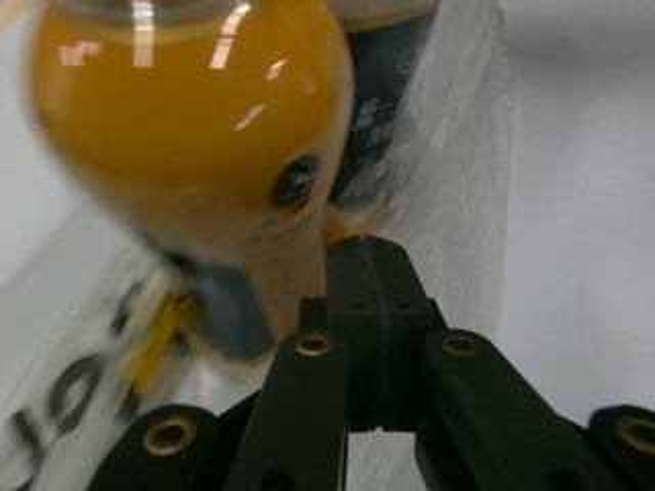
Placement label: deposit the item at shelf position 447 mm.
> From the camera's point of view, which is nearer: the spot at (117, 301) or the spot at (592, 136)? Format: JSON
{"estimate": "spot at (117, 301)"}
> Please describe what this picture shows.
A black robotic gripper is positioned near an orange bottle, a dark-labelled container and clear plastic packaging on a white surface.
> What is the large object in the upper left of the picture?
An orange bottle
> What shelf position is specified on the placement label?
447 mm
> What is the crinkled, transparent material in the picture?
Clear plastic packaging
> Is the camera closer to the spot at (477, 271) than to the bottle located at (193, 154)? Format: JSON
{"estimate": false}
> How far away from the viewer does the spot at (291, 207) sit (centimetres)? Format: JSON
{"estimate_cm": 9.0}
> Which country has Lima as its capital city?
Lima is the capital city of Peru.
